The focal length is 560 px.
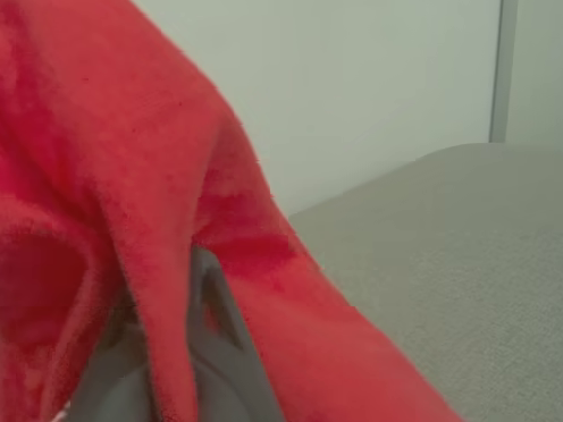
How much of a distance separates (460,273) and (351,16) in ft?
1.09

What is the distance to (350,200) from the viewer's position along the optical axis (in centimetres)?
65.1

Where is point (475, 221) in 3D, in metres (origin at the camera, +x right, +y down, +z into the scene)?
(0.185, 0.011, 0.567)

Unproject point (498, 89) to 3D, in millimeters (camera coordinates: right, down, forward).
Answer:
(321, -181, 894)

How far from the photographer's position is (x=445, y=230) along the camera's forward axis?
0.55 m

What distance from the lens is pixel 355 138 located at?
71.4 cm

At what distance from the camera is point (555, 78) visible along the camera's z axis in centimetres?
85.5

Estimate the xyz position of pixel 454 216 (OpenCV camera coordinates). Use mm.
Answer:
(172, 6, 588)

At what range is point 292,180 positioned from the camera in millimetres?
654

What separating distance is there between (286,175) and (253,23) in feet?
0.55

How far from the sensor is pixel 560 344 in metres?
0.38

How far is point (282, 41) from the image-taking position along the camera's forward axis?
23.55 inches

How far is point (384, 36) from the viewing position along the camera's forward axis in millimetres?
696

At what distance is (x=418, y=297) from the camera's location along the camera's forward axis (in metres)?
0.43
